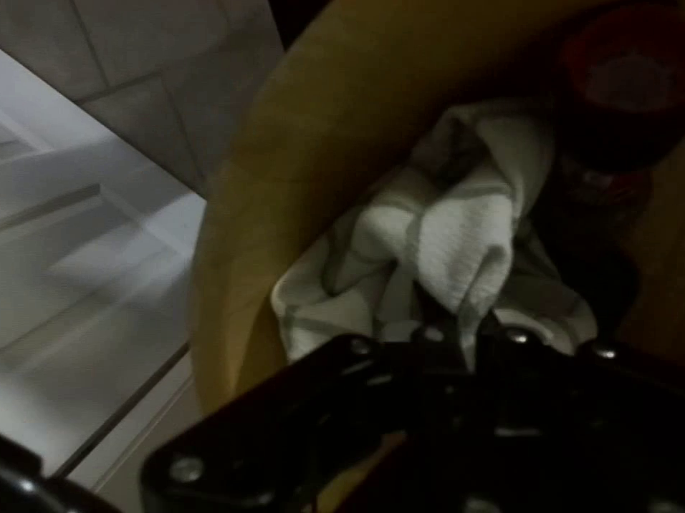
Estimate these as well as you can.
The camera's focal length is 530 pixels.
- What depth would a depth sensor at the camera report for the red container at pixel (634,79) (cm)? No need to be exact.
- About 15 cm.
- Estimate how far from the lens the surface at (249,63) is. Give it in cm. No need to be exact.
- About 101 cm.
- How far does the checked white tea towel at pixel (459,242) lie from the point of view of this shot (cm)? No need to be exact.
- About 15 cm.
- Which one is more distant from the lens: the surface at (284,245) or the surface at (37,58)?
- The surface at (37,58).
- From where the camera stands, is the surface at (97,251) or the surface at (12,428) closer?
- The surface at (12,428).
